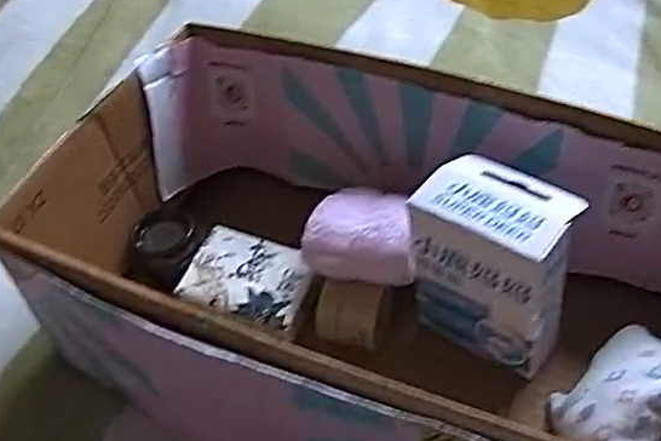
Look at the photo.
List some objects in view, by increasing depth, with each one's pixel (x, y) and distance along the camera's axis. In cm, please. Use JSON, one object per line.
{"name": "white product box", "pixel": [489, 239], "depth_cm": 28.9}
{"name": "pink cloth bundle", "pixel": [363, 235], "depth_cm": 33.6}
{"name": "brown tape roll", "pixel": [356, 314], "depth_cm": 34.6}
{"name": "white product box", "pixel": [266, 284], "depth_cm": 36.6}
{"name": "small dark round jar", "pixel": [164, 242], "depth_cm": 38.6}

